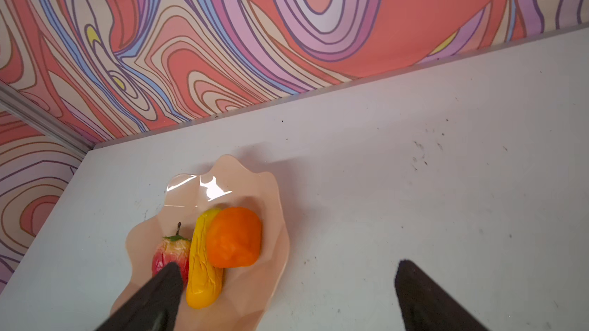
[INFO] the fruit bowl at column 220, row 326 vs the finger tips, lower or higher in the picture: lower
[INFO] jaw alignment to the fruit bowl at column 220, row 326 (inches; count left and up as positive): [+3.0, -8.8]
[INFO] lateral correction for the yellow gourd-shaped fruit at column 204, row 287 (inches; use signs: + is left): +3.9
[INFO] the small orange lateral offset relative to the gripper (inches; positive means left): +2.4
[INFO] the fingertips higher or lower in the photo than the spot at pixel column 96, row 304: higher
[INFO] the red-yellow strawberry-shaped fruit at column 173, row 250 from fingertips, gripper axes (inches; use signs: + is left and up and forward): [+5.9, -7.3, +6.5]
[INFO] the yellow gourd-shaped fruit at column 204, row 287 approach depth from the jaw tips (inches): 5.0
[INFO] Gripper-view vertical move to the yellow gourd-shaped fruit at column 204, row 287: down
